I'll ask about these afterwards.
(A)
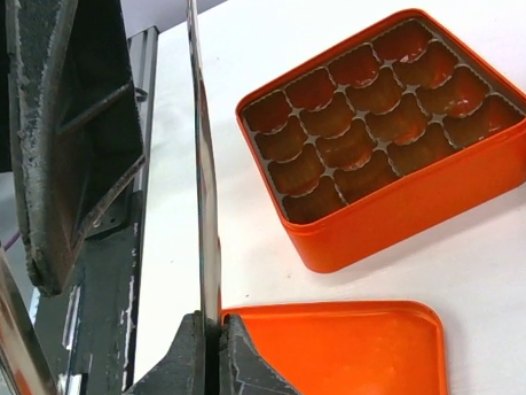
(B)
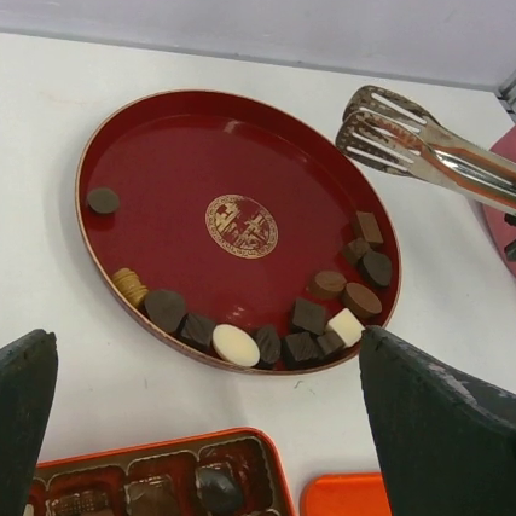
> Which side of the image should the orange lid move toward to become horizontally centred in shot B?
left
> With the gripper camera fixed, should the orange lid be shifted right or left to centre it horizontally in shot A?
left
